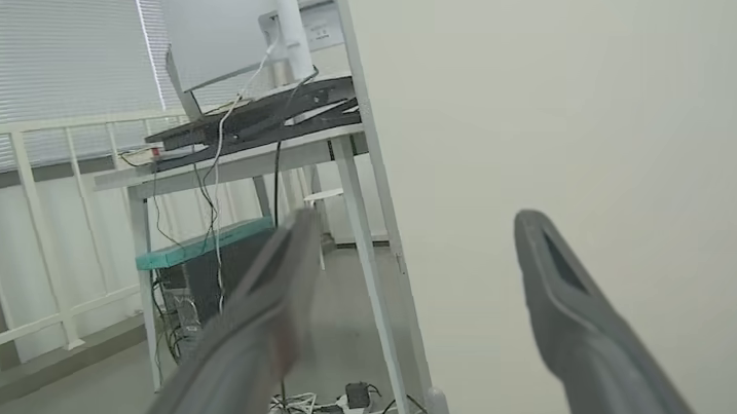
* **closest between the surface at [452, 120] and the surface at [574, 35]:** The surface at [574, 35].
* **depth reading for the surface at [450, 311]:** 0.905 m.
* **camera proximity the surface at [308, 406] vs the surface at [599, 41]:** The surface at [599, 41].
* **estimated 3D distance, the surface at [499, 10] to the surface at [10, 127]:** 2.495 m.
